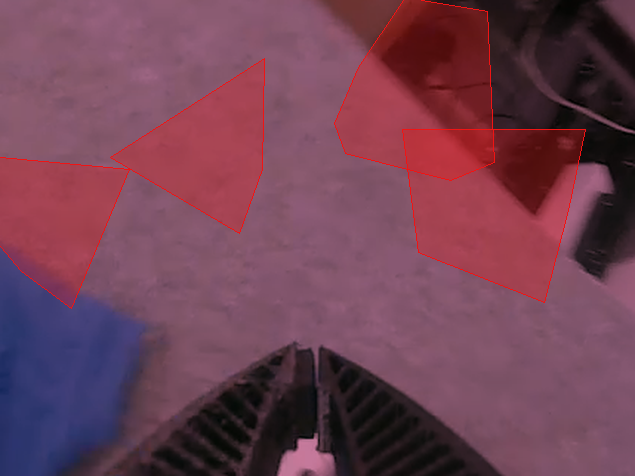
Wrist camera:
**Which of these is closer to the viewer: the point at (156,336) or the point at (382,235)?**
It looks like the point at (156,336) is nearer.

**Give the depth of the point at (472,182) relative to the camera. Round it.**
Close to 0.41 metres.

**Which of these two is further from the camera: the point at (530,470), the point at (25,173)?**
I think the point at (530,470).

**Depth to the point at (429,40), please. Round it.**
I'd say 1.44 metres.

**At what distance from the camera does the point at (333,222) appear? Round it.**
0.37 metres or so.

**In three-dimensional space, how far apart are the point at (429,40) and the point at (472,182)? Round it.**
It's about 1.10 metres.

